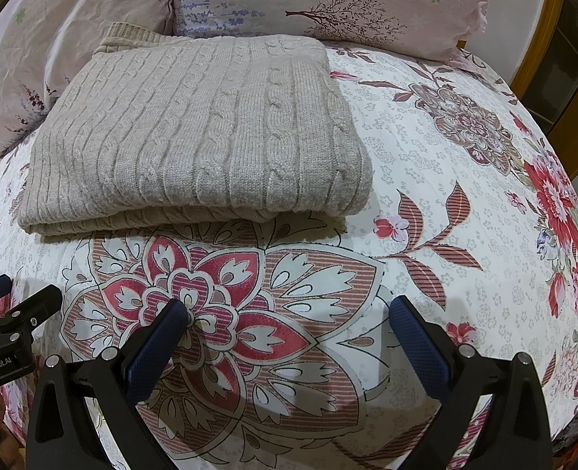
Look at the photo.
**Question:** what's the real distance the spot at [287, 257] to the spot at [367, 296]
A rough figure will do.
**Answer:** About 5 cm apart.

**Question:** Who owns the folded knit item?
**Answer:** Can't tell from the photo

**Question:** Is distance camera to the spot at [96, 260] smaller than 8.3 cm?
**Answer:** No

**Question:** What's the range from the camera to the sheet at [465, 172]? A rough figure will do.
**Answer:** 18 cm.

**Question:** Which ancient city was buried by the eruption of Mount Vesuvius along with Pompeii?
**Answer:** Herculaneum

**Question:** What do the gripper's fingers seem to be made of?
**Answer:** Black plastic or rubber

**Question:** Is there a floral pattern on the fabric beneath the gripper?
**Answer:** Yes, the fabric has a floral pattern.

